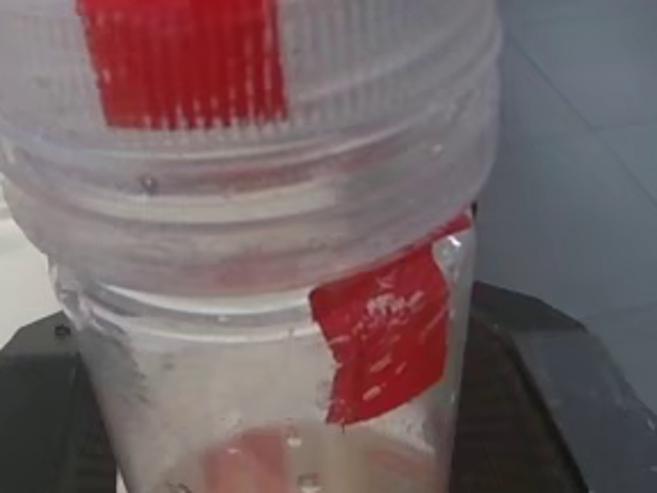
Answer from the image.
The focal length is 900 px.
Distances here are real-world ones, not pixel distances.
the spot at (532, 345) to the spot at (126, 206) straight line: 35 millimeters
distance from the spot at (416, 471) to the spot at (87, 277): 32 millimeters
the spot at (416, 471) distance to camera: 77 millimeters
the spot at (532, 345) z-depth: 74 millimeters
